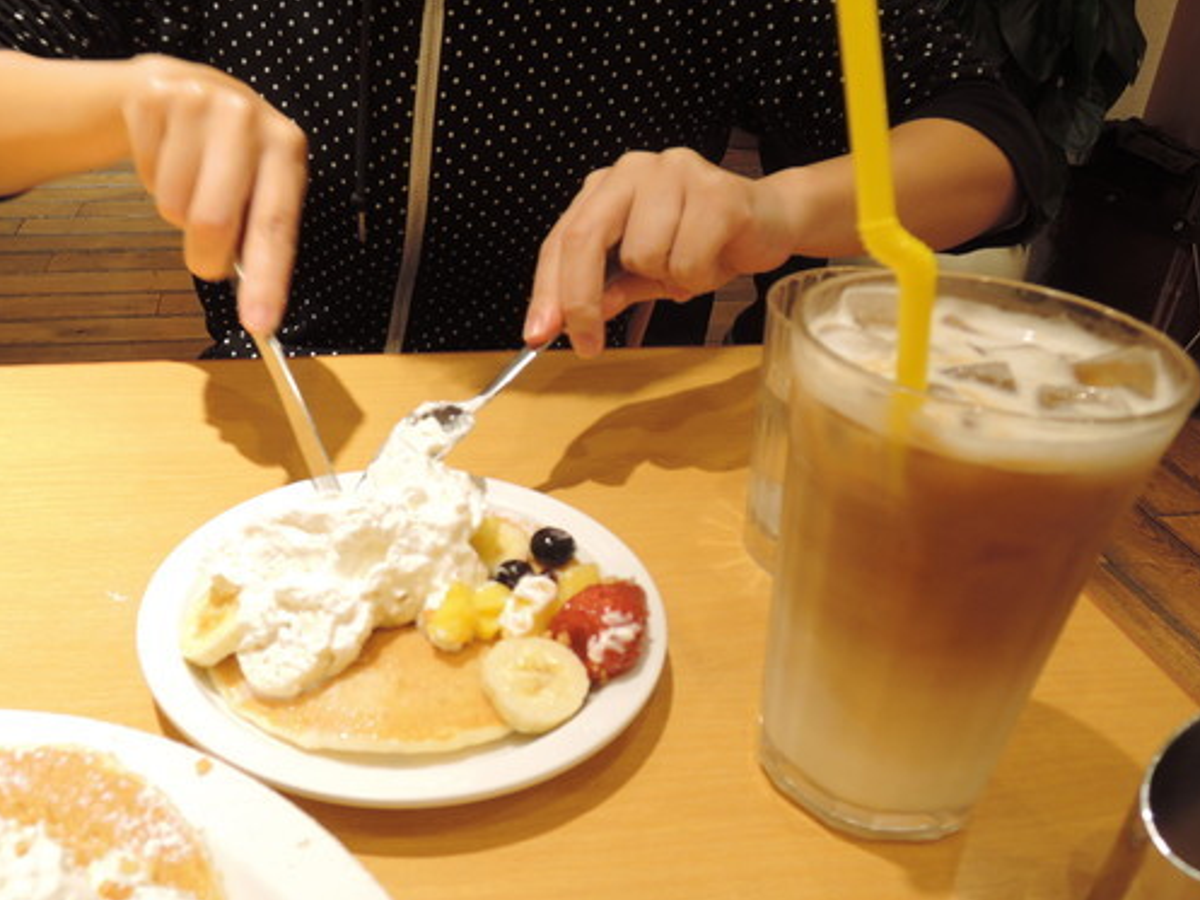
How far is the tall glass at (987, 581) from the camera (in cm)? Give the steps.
Edge pixels: (944, 273), (944, 835)
Real span: about 14.8 cm
Span in the image = 835 - 273 = 562 px
Focal length: about 1070 px
Depth = focal length * real span / span in the image = 1070 * 14.8 / 562 = 28.2 cm
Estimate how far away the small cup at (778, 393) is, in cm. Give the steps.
Edge pixels: (813, 268), (748, 553)
Real span: about 11.0 cm
Span in the image = sqrt((813 - 748)^2 + (553 - 268)^2) = 292 px
Depth = focal length * real span / span in the image = 1070 * 11.0 / 292 = 40.3 cm
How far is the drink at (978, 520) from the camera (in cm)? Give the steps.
Edge pixels: (943, 273), (943, 836)
Real span: about 14.8 cm
Span in the image = 836 - 273 = 563 px
Depth = focal length * real span / span in the image = 1070 * 14.8 / 563 = 28.1 cm
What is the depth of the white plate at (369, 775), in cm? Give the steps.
Edge pixels: (134, 652), (668, 642)
Real span: about 17.1 cm
Span in the image = sqrt((668 - 134)^2 + (652 - 642)^2) = 534 px
Depth = focal length * real span / span in the image = 1070 * 17.1 / 534 = 34.3 cm
